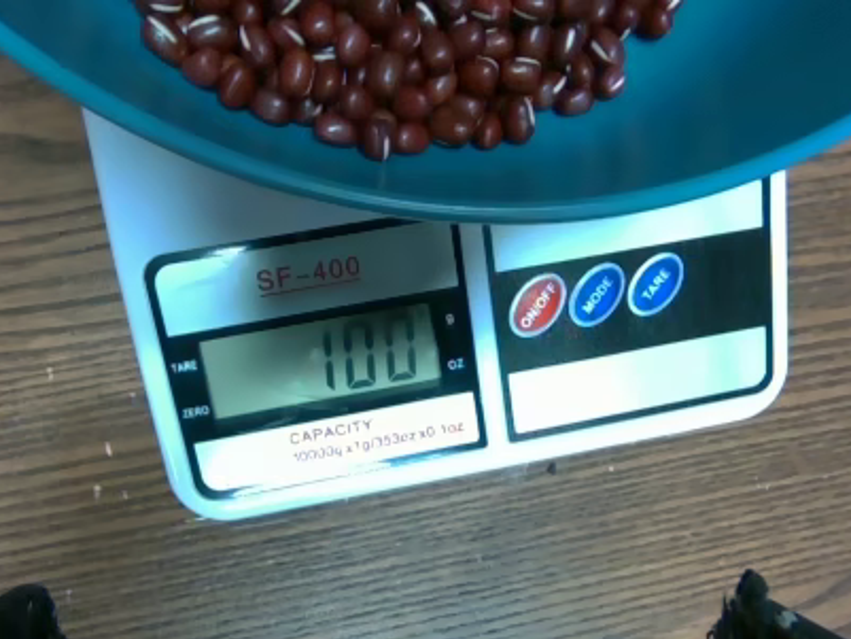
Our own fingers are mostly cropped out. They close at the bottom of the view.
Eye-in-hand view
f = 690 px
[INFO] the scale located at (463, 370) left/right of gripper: Right
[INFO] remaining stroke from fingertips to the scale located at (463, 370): 74 millimeters
